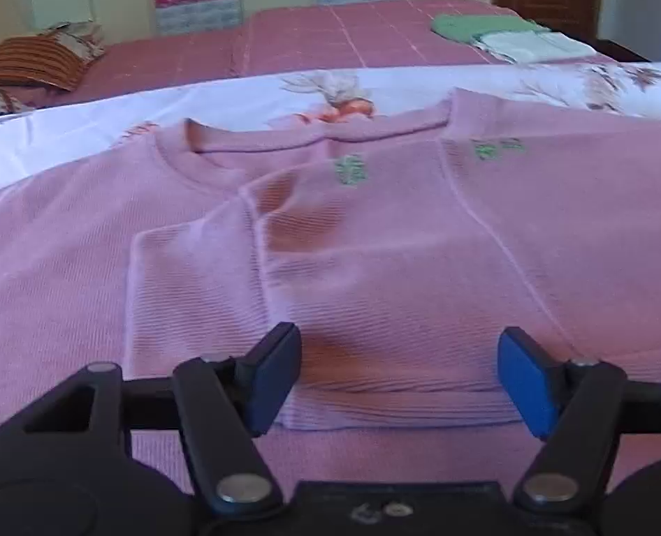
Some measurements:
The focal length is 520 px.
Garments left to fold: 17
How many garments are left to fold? There are 17 garments left to fold.
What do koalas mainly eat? Koalas mainly eat eucalyptus leaves.
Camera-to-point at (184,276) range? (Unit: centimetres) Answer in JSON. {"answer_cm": 19.3}
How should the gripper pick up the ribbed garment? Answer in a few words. Pinch an edge and lift gently.
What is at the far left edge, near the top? It is a striped orange-brown cushion-like object.
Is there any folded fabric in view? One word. Yes
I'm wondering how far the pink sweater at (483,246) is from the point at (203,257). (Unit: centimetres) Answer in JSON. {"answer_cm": 10.9}
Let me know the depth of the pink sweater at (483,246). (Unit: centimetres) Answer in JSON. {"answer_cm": 19.5}
